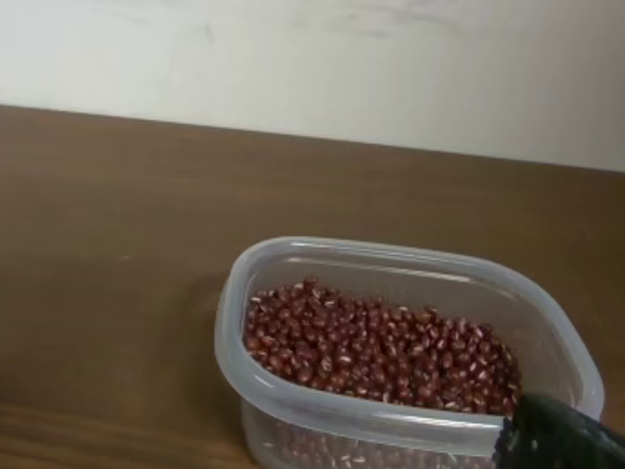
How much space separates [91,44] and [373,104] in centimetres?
29.3

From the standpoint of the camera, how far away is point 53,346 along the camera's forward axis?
32.3cm

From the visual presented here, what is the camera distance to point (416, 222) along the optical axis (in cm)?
50.5

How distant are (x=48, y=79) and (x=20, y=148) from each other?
0.105m

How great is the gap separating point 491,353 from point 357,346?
73 millimetres

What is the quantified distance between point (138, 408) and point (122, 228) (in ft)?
0.566

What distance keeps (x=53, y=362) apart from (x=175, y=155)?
275mm

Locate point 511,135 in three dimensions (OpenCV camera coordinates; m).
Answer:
(0.201, -0.102, 0.633)

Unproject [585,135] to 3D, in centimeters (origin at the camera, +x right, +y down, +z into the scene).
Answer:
(27.4, -10.2, 63.6)

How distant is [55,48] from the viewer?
56.3 cm

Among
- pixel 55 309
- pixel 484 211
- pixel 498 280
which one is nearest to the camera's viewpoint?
pixel 498 280

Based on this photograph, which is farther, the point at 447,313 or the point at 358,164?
the point at 358,164

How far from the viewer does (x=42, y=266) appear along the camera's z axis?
0.380m

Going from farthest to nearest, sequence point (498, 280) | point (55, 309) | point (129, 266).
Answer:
point (129, 266) > point (55, 309) > point (498, 280)

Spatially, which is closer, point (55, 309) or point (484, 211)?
point (55, 309)

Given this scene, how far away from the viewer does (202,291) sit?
1.268 ft

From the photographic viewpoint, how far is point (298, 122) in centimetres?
61.7

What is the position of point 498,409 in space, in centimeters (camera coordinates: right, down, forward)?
(8.5, 8.1, 29.4)

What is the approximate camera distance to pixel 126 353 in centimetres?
32.8

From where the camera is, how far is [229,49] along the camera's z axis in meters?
0.573

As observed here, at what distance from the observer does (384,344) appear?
299 mm

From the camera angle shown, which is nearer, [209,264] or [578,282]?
[209,264]

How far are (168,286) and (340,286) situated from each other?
12.6 cm
